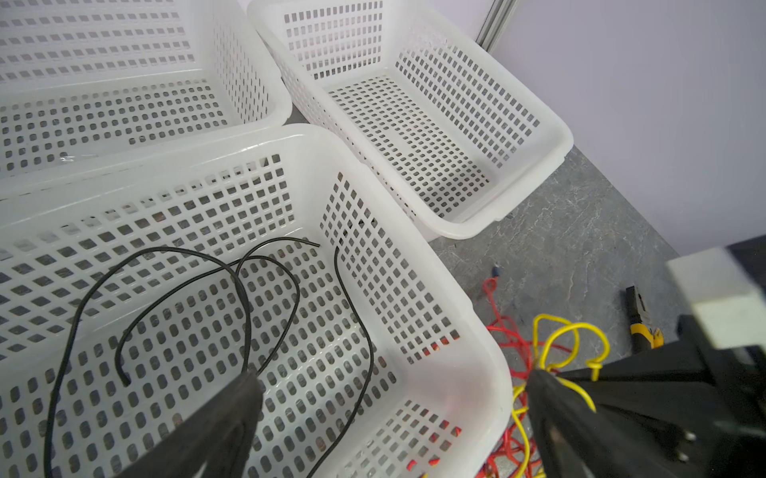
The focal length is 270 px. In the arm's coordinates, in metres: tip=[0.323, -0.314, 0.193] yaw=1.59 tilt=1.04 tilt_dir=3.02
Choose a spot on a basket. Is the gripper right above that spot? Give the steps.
Basket: pixel (248, 188)
Where the gripper would land: (339, 405)
Offset right in the image ≈ -0.098 m
Offset up in the image ≈ 0.150 m
Image right, in the arm's axes = (cos(yaw), sin(yaw)) = (cos(1.59), sin(1.59)) = (-0.019, 1.000)
Image up, in the arm's axes = (-sin(yaw), cos(yaw)) = (-1.000, -0.019)
Move = offset right · image right + offset up · image up = -0.098 · (-0.019, 1.000) + 0.150 · (-1.000, -0.019) = (-0.148, -0.101) m
Target = tip + move = (0.323, -0.314) + (-0.148, -0.101) = (0.175, -0.415) m
Length of the move = √((-0.148)² + (-0.101)²) = 0.179 m
Lined up (within 0.02 m)? 0.179 ≥ 0.02, so no
